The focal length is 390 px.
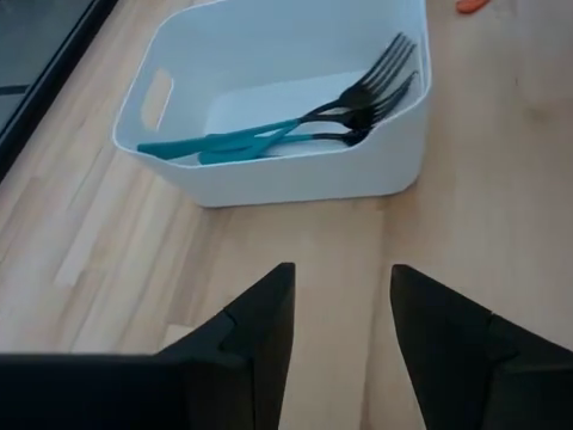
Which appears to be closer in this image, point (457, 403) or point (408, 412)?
point (457, 403)

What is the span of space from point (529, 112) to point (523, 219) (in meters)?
0.08

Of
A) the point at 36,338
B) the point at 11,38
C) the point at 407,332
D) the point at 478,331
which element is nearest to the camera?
the point at 478,331

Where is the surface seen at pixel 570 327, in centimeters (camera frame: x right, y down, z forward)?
(14.4, 5.8, 18.5)

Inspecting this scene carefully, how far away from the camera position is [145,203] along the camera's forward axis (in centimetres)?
32.7

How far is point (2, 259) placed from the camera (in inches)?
13.62

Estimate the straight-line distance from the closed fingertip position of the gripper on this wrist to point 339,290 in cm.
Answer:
13.0

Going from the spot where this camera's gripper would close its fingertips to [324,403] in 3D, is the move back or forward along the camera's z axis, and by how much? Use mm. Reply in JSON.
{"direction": "forward", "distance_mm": 97}

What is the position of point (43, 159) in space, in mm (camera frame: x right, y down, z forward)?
(-243, -56, 404)

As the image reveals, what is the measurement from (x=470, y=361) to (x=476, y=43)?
0.31m

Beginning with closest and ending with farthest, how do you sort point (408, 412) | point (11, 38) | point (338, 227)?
point (408, 412)
point (338, 227)
point (11, 38)

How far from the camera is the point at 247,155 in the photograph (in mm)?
301

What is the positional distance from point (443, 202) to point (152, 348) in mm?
211

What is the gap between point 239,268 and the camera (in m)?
0.27

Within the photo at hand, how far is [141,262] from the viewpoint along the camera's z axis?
29.6 centimetres

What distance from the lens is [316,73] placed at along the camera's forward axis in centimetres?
33.1

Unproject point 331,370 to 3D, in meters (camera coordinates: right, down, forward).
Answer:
(0.025, 0.087, 0.213)

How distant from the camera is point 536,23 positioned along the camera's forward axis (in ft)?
0.95

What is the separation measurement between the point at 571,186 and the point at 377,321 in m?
0.14

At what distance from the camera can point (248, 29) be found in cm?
29.9

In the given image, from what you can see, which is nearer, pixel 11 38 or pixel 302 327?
pixel 302 327

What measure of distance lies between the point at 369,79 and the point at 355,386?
0.22 m

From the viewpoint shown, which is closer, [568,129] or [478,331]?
[478,331]

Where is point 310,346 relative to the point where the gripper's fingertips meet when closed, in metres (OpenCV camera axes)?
(-0.003, 0.057, 0.115)

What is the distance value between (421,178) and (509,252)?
0.07 m

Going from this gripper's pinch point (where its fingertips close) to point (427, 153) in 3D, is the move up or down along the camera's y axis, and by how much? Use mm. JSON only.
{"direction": "up", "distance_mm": 63}

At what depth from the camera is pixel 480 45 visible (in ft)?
0.98
